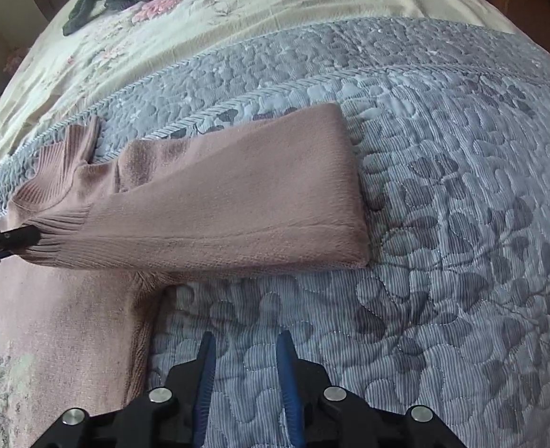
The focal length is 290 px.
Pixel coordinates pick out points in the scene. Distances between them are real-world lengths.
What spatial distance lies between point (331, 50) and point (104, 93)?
0.379m

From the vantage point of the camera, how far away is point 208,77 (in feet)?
1.086

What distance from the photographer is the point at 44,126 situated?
42.9 cm

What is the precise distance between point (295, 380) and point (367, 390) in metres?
0.087

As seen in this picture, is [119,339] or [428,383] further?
[119,339]

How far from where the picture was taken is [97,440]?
51 millimetres

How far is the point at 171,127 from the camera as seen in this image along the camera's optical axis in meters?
0.313

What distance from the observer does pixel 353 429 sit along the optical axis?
5.8 centimetres

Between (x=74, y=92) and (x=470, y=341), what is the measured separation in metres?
0.761

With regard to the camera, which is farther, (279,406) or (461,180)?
(461,180)

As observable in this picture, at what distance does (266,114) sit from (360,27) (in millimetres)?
209

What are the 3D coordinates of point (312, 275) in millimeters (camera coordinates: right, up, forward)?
(24, -32, 181)

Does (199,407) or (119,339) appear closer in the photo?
(199,407)

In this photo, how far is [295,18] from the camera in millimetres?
357

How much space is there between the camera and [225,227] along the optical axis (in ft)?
0.582

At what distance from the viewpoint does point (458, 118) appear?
20.8 cm

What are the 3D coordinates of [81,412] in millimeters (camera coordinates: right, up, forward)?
(-53, -51, 54)
